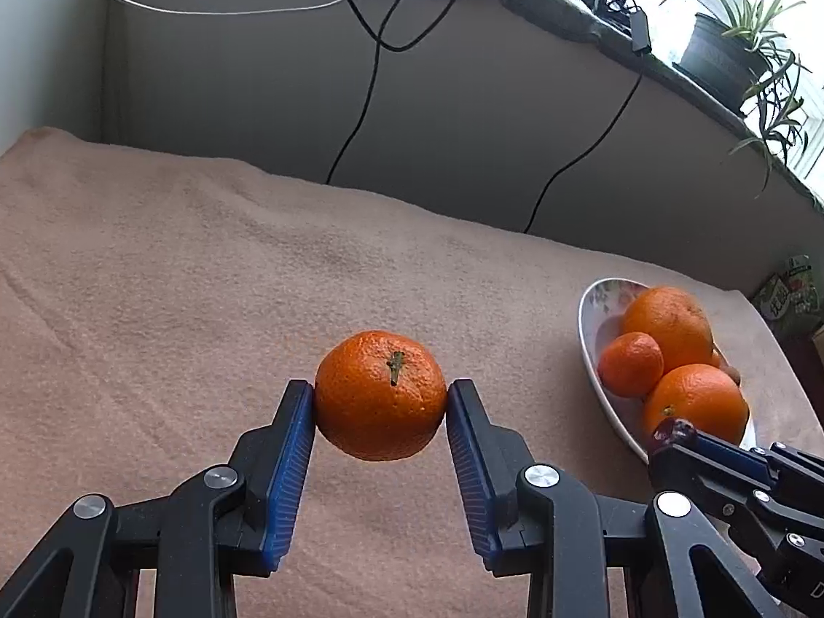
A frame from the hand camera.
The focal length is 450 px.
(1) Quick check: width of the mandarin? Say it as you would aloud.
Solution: three centimetres
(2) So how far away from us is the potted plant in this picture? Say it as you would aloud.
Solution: forty-two centimetres
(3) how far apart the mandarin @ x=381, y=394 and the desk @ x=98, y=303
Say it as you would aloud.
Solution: sixteen centimetres
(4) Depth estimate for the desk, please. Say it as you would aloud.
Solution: eighteen centimetres
